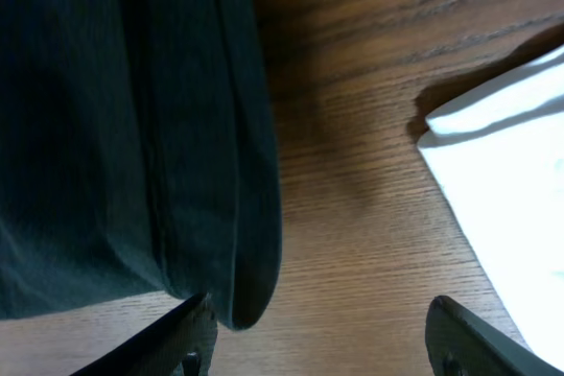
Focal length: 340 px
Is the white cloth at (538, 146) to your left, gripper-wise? No.
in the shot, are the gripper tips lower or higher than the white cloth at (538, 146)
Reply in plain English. In the shot, the gripper tips appear lower than the white cloth at (538, 146).
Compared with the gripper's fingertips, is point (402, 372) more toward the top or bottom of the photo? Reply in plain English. Point (402, 372) is nearer the bottom of the photo than the gripper's fingertips.
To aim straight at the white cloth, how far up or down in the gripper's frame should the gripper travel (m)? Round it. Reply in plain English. A correction of 0.04 meters up.
